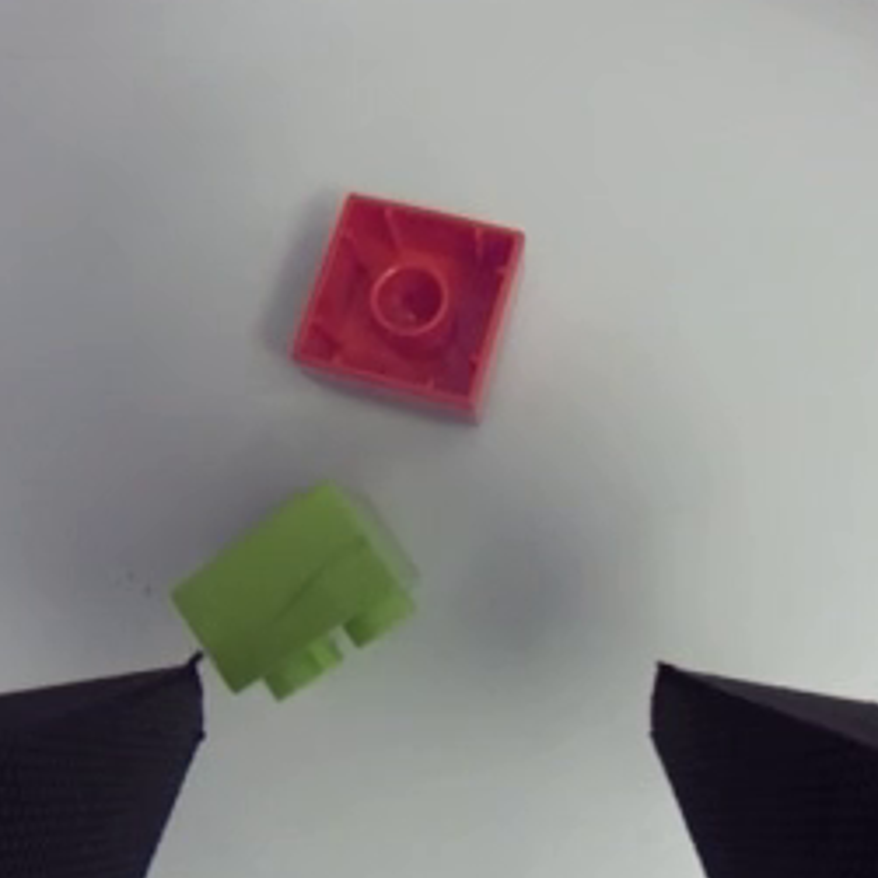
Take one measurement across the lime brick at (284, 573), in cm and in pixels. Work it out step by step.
Physical size ≈ 2.5 cm
Edges: (253, 526), (341, 657)
Size in pixels = √((341 − 253)² + (657 − 526)²) = 158 px
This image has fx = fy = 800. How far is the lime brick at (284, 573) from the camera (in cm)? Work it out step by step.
Distance = focal length × physical size ÷ size in pixels = 800 × 2.5 ÷ 158 = 12.7 cm
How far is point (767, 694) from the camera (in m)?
0.083
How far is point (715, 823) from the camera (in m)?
0.088
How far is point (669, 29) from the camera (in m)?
0.154
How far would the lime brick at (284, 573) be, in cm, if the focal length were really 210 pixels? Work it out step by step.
Distance = focal length × physical size ÷ size in pixels = 210 × 2.5 ÷ 158 = 3.3 cm
